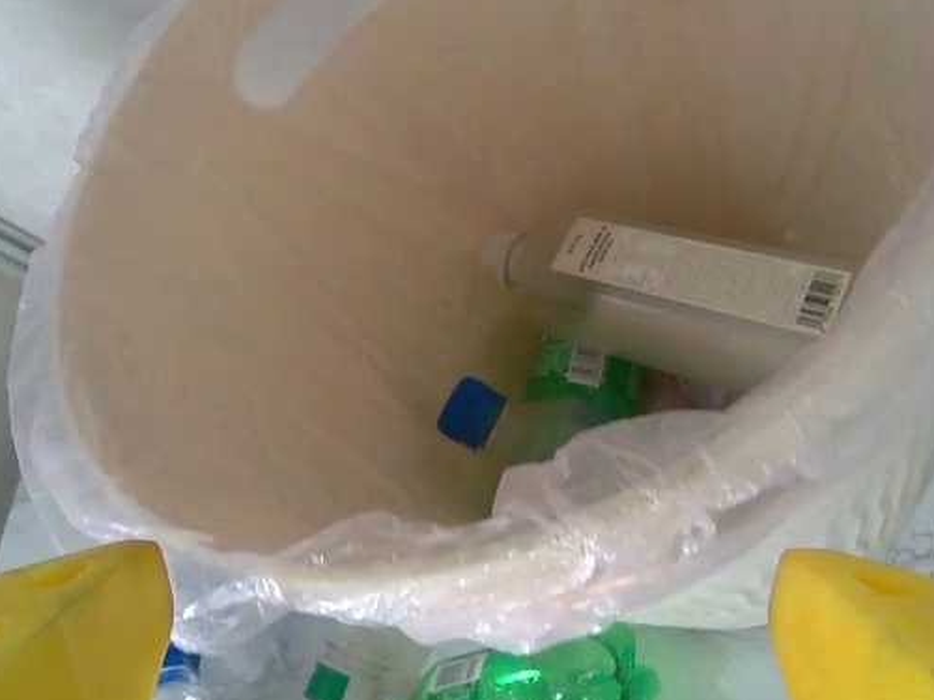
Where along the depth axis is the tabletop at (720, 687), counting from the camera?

348 millimeters.

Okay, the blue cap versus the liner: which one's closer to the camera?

The liner.

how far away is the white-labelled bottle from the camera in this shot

322 millimeters.

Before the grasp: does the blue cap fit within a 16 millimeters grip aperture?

No.

